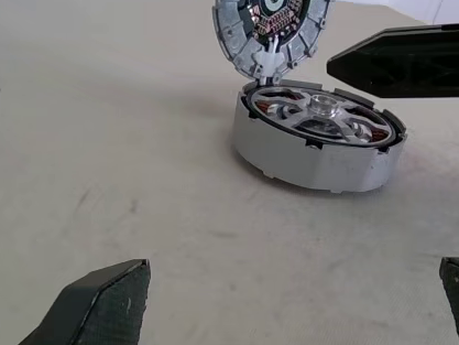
Prompt: Let's figure out how wide the short round motor housing located at (312, 138) is.
Response: My estimate is 88mm.

Prompt: What is the distance between the round silver motor housing located at (307, 162) and the short round motor housing located at (312, 138), measured point to point?
Response: About 12mm apart.

